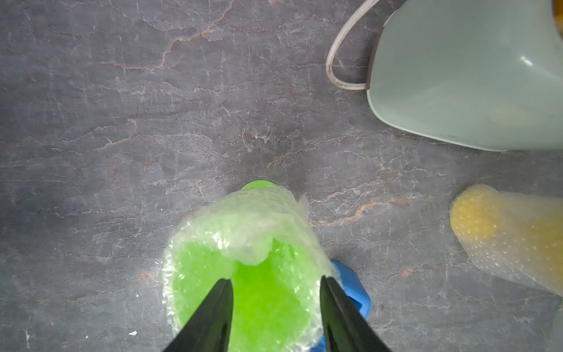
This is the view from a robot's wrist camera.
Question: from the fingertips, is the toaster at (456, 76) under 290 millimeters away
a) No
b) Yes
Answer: b

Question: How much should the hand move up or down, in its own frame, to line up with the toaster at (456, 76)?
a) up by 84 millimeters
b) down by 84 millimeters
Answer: a

